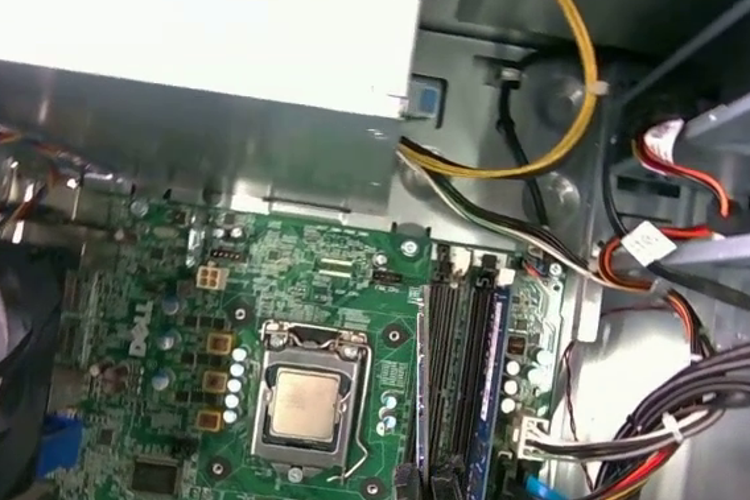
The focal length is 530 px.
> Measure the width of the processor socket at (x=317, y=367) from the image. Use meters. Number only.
0.049
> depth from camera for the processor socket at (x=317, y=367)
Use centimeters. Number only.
24.9
